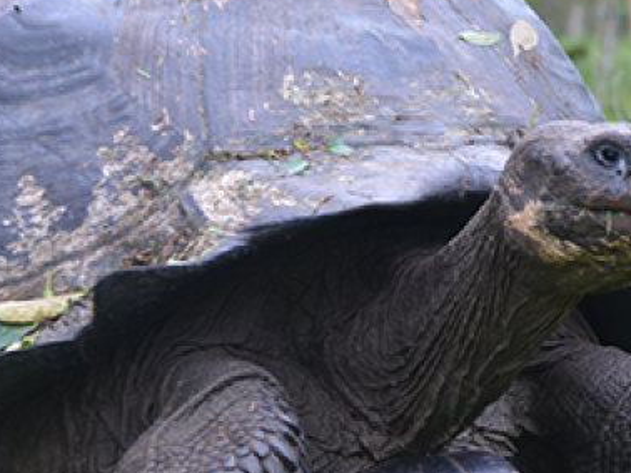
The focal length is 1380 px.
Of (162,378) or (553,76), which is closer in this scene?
(162,378)

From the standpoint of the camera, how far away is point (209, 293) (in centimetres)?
263

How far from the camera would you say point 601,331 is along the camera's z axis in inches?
123

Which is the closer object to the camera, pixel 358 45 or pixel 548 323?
pixel 548 323

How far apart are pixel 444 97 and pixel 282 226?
0.55 metres

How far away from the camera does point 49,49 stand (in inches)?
109

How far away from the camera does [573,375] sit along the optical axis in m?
2.80

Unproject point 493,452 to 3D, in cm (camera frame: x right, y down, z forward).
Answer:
(36, 43, 276)

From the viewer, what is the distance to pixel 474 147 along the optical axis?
2.64 meters

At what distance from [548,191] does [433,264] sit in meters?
0.43

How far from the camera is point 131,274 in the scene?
237 cm

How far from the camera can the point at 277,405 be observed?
242cm

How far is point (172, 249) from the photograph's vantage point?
2448 millimetres

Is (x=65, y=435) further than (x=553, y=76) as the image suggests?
No

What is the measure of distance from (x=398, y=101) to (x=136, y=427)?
2.64ft

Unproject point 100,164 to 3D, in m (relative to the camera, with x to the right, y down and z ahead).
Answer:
(-0.40, -0.13, 2.61)

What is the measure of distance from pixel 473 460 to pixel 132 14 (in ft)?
3.63

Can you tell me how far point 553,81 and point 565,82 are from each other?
6 centimetres

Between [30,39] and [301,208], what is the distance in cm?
72

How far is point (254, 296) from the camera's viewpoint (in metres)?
2.62

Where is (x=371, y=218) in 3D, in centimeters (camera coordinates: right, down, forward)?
(10, -3, 249)
